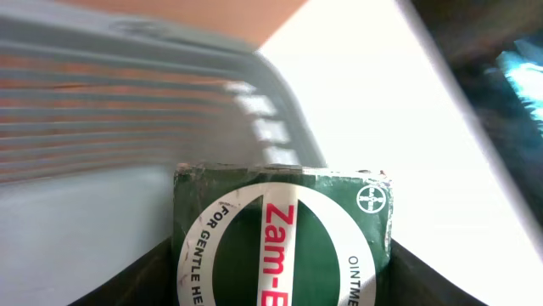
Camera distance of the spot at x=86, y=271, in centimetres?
About 32.5 centimetres
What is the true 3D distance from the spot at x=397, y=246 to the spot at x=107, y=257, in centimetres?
About 37.7 centimetres
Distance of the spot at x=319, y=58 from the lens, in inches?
About 21.3 inches
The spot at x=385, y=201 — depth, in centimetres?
About 7.6 centimetres
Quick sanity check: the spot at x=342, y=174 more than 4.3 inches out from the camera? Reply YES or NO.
NO
